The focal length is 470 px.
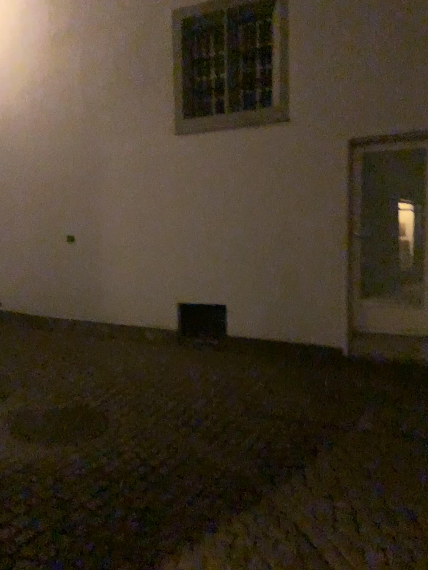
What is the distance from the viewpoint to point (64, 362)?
477 cm

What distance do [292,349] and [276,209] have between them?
142 centimetres

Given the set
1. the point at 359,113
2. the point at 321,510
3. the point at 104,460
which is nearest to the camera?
the point at 321,510

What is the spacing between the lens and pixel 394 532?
7.42 ft

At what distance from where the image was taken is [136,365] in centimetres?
470

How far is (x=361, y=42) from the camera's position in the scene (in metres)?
4.28

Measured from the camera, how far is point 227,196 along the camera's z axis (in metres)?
4.95

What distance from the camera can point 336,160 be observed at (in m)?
4.47

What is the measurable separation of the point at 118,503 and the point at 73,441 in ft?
2.92

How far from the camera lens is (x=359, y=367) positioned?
14.5 ft

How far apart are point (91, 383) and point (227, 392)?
1.26 metres

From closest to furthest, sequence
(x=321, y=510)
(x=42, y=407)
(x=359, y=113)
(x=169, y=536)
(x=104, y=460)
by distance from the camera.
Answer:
(x=169, y=536) → (x=321, y=510) → (x=104, y=460) → (x=42, y=407) → (x=359, y=113)

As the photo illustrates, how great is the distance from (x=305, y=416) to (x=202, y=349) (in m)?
1.65

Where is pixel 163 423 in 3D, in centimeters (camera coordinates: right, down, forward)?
(-38, 109, 357)

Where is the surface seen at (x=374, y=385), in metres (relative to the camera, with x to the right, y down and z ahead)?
(1.38, 0.91, 4.06)

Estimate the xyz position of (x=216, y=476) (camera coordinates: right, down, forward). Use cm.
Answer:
(2, 116, 279)

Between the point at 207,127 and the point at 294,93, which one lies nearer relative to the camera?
the point at 294,93

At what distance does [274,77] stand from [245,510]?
3.91 m

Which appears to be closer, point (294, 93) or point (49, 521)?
point (49, 521)

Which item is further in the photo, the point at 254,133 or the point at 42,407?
the point at 254,133

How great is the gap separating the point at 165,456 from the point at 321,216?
269 cm

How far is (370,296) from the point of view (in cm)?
470

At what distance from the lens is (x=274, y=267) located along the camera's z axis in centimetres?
482
